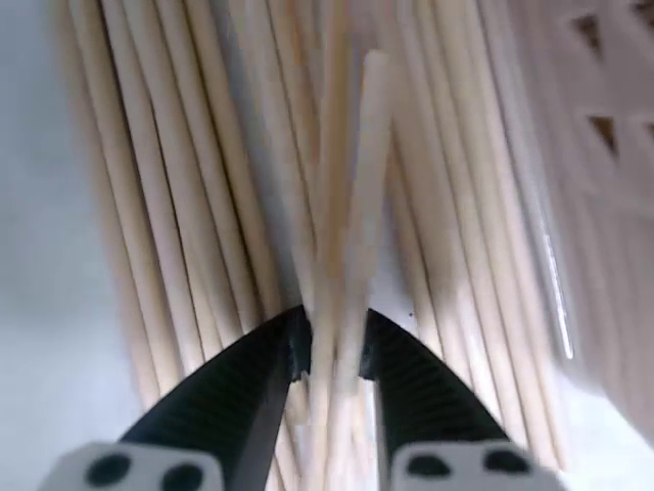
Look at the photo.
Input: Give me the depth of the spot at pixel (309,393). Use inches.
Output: around 5.0 in
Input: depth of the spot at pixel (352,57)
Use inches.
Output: around 4.0 in
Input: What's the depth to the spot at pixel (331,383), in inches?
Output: around 4.8 in
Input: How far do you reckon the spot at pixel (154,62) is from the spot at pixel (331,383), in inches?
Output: around 3.4 in
